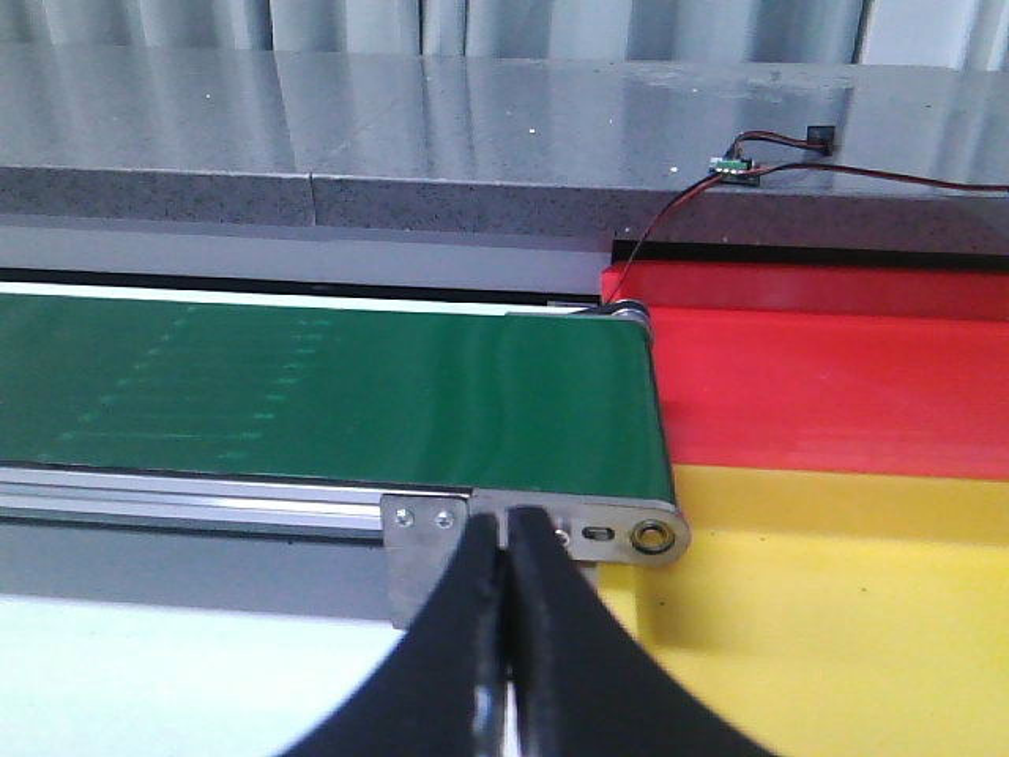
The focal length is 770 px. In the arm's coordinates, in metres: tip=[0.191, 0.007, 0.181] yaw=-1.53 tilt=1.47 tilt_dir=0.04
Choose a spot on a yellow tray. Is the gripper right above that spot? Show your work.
Yellow tray: at (831, 614)
Going straight down, the gripper lands: below the picture
Offset right in the picture ≈ 0.129 m
Offset up in the picture ≈ 0.155 m
Picture right, in the arm's axes = (cos(yaw), sin(yaw)) = (cos(-1.53), sin(-1.53)) = (0.041, -0.999)
Picture up, in the arm's axes = (-sin(yaw), cos(yaw)) = (0.999, 0.041)
Move = offset right × picture right + offset up × picture up = 0.129 × (0.041, -0.999) + 0.155 × (0.999, 0.041) = (0.160, -0.123) m
Target = tip + move = (0.191, 0.007) + (0.160, -0.123) = (0.351, -0.116) m
Distance to move = √(0.160² + (-0.123)²) = 0.202 m
Lined up (within 0.02 m)? 0.202 ≥ 0.02, so no
